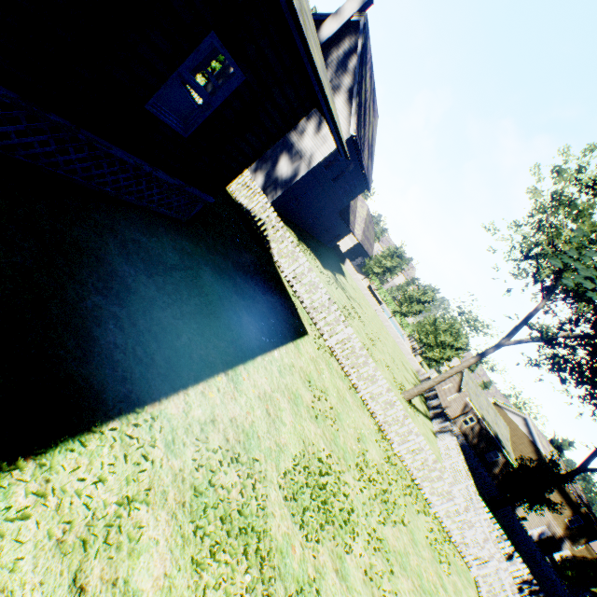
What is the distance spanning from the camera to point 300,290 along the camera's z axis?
42.7 ft

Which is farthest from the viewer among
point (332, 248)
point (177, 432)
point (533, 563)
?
point (332, 248)

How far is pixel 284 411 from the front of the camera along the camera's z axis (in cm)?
691

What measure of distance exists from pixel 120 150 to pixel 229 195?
8702 mm

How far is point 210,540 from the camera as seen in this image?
148 inches

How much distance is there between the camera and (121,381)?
4.02m

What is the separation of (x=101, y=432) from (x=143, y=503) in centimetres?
93

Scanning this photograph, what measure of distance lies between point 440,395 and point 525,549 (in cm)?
2147

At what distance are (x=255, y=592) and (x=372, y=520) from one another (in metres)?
4.61

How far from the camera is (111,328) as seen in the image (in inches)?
171

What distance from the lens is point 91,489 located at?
3055mm

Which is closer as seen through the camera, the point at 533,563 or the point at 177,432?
the point at 177,432

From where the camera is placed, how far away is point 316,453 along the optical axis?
7027 mm

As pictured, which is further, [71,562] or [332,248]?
[332,248]

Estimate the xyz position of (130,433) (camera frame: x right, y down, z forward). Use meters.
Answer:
(-2.09, 1.67, 3.71)

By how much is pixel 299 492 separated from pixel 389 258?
3765 centimetres

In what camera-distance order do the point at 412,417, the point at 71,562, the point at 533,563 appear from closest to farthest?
the point at 71,562 < the point at 412,417 < the point at 533,563

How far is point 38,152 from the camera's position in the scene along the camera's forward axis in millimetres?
4754

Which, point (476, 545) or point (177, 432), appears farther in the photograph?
point (476, 545)

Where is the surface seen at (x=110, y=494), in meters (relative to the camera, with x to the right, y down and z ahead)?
(-1.99, 2.08, 3.16)

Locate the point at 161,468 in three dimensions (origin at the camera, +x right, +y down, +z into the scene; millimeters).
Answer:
(-1729, 2154, 3777)

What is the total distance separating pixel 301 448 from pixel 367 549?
8.45ft

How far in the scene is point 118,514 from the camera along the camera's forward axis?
3.09 meters
